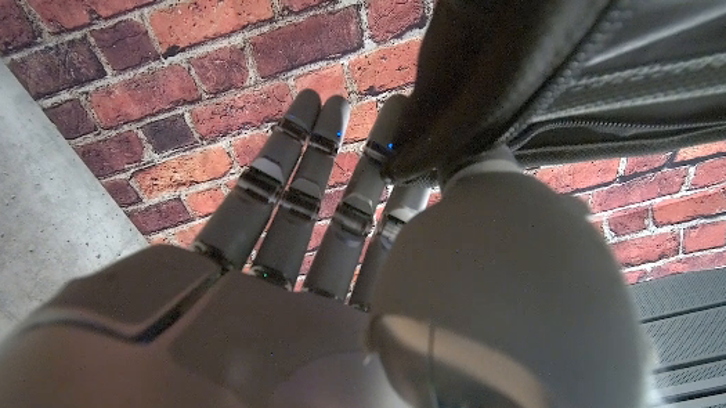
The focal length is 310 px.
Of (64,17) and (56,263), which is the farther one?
(56,263)

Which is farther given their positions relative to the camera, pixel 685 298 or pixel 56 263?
pixel 685 298

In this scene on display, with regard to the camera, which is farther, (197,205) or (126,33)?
(197,205)

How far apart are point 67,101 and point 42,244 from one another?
25.1 centimetres

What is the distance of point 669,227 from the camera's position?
698 millimetres

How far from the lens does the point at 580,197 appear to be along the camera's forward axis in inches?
25.52

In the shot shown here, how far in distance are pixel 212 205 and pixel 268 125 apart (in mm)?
213

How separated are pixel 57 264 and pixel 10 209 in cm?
11.7

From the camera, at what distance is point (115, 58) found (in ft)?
1.605

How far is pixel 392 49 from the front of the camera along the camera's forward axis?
51.1cm

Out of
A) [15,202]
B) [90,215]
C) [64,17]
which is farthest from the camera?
[90,215]

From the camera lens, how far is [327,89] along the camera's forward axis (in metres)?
0.535

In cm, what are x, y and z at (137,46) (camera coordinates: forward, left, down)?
(48.5, 36.2, -23.3)

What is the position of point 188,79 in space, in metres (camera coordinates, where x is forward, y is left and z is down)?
(0.516, 0.297, -0.194)

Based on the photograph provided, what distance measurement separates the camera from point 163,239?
2.173ft

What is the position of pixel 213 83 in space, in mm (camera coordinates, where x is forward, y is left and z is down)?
(523, 257, -190)

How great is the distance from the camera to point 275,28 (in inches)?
19.38

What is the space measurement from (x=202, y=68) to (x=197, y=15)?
2.76 inches

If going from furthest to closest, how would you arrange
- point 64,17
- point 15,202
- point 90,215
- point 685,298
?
point 685,298 → point 90,215 → point 15,202 → point 64,17

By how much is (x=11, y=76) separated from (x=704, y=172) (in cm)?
134.5

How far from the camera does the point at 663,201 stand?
0.673m

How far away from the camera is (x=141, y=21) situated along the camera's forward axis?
0.473 metres

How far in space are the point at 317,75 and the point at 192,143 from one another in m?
0.264
